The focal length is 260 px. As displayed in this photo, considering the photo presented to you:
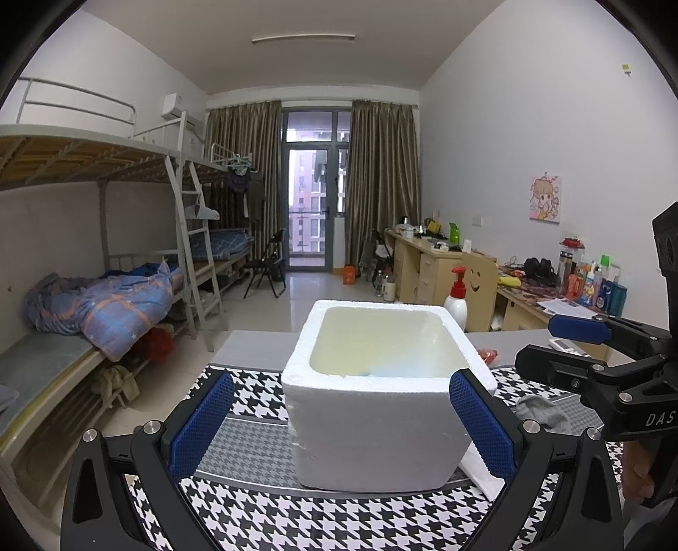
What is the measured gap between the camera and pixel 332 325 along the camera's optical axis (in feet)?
1.038

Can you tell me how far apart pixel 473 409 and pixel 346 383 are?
0.108 metres

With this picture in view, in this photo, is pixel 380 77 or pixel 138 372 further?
pixel 380 77

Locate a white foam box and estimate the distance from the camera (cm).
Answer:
[373, 428], 18.4 cm

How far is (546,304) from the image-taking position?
30.97 inches

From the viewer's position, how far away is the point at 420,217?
139.68 inches

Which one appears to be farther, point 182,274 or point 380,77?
point 380,77

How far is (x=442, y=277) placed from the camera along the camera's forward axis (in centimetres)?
177.6

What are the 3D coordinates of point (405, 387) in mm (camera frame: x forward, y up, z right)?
(174, -66, 46)

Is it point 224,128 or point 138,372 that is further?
point 224,128

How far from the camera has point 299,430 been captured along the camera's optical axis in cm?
19.2

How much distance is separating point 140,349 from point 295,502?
168.5cm

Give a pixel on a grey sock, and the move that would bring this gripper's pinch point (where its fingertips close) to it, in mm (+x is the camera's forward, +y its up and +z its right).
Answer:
[540, 413], offset (147, -146, 305)

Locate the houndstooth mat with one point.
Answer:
[263, 517]

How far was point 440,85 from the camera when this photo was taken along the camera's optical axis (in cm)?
230.5

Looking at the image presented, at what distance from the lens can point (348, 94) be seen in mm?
3053

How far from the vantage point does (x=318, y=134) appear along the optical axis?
11.106ft

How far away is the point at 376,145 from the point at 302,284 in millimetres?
2252

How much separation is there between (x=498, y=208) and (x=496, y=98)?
0.981 m

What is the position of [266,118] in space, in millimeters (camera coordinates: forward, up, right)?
(3074, 2584, -1083)
